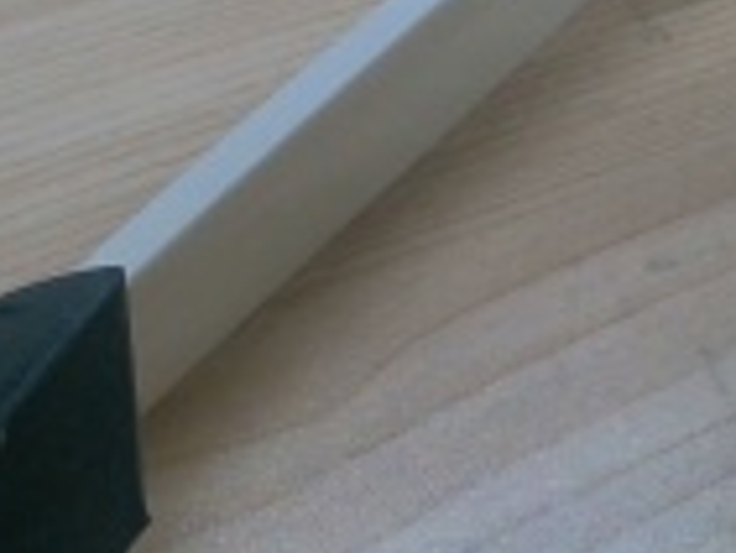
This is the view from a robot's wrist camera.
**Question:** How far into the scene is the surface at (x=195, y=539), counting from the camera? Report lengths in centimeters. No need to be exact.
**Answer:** 15 centimeters, roughly.

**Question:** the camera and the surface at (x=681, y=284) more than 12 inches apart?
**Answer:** no

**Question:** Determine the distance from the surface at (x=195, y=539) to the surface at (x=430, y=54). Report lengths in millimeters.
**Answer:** ~72 millimeters

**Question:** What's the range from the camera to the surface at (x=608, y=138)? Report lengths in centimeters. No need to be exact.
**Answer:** The surface at (x=608, y=138) sits about 17 centimeters away.

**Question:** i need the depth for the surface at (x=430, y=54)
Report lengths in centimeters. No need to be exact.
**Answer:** About 16 centimeters.

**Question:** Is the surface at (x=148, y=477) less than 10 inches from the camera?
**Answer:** yes

